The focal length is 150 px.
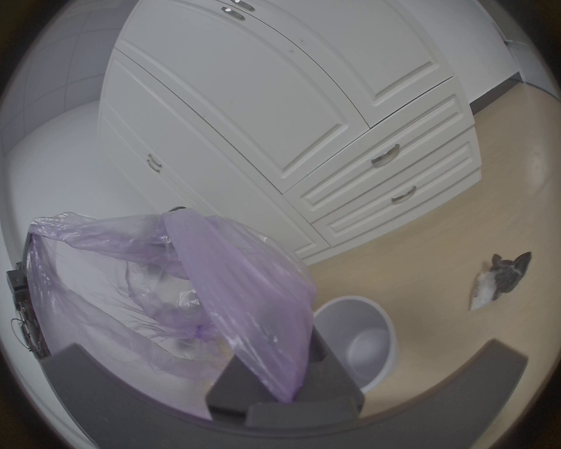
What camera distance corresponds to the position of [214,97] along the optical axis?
16.23 inches

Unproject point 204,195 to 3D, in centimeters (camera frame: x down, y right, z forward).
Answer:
(-14.7, -38.0, 70.9)

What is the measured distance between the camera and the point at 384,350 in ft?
1.038

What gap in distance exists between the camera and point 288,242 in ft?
2.576

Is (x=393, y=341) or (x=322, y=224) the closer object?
(x=393, y=341)

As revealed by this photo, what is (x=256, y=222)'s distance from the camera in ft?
2.459

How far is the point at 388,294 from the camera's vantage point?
44.4 centimetres

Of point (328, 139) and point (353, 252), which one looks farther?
point (353, 252)

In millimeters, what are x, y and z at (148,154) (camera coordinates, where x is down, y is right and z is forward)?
(-377, -715, 614)

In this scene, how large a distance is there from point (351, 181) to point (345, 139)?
6.04 inches

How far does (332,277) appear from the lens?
0.698 metres

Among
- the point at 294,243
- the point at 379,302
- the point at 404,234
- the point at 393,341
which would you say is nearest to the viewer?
the point at 393,341

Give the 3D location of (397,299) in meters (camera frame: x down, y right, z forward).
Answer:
(0.255, 0.402, 0.405)

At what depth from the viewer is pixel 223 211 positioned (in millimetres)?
752

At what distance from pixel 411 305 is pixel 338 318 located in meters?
0.261

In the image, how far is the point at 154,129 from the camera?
516 millimetres

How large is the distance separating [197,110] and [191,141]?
13.3 cm

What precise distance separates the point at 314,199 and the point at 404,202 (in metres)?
0.370

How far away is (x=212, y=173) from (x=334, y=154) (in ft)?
1.665

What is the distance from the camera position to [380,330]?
1.198 ft

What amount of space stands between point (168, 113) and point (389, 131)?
2.775ft

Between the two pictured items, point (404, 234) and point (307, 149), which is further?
point (404, 234)

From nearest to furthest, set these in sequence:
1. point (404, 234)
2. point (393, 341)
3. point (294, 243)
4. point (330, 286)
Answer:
point (393, 341)
point (404, 234)
point (330, 286)
point (294, 243)
